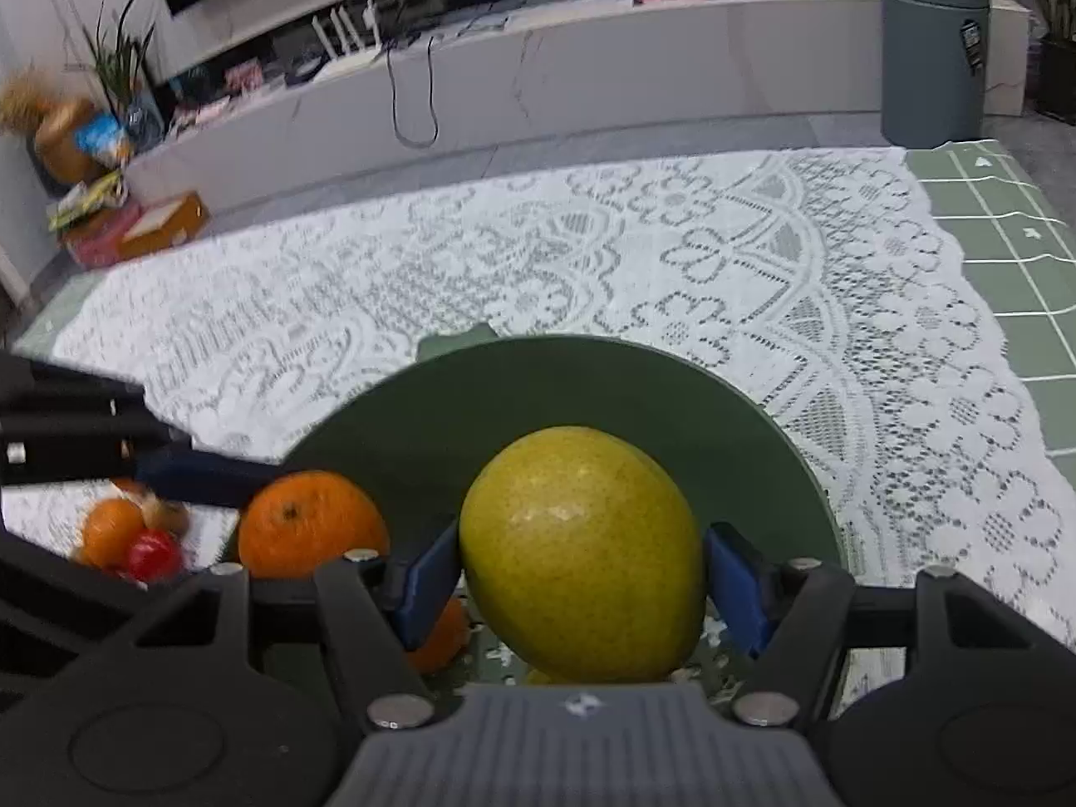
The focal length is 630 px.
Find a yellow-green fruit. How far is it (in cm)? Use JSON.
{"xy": [582, 557], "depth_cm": 11.6}
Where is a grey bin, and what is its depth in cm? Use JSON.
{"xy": [937, 17], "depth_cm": 92.8}
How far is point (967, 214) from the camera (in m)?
0.36
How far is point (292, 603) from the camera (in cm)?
8.4
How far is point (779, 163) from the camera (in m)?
0.44
